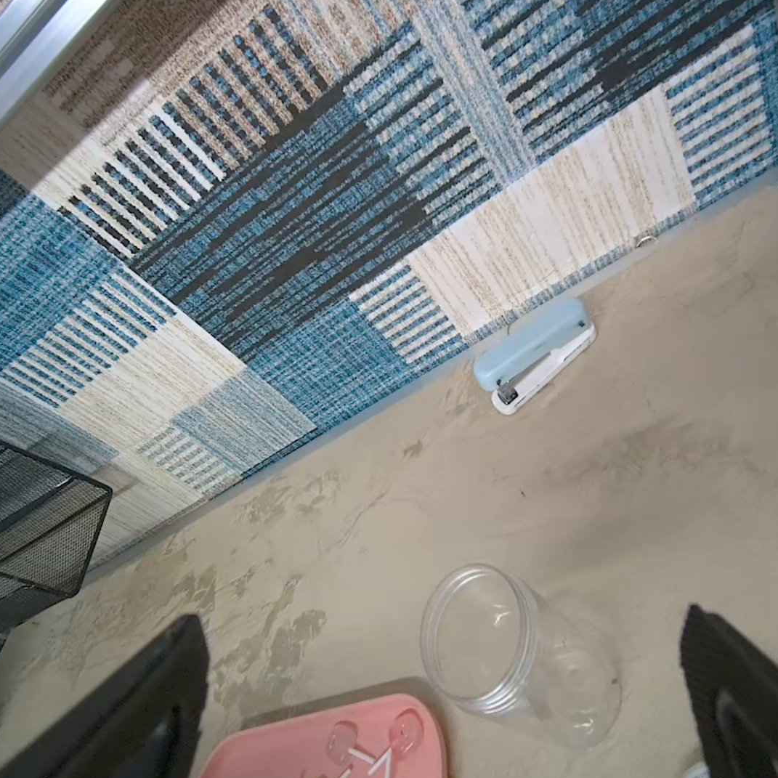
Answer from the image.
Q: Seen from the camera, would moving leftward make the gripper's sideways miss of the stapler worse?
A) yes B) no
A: A) yes
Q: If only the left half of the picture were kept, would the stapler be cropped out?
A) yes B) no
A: A) yes
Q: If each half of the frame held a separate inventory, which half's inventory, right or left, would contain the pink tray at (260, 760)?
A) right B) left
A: B) left
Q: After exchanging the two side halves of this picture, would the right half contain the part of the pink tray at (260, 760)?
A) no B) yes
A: B) yes
